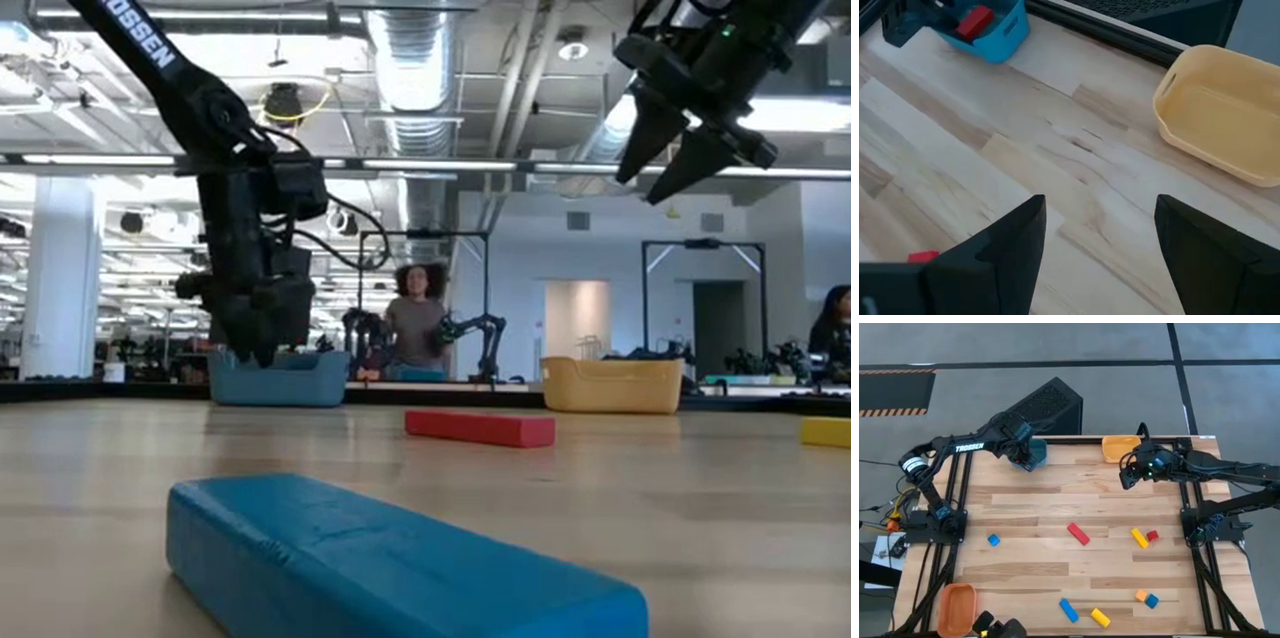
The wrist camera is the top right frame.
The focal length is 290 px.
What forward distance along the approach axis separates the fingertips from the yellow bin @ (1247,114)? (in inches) 8.4 in
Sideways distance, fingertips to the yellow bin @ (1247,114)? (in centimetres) 18.1 cm to the right
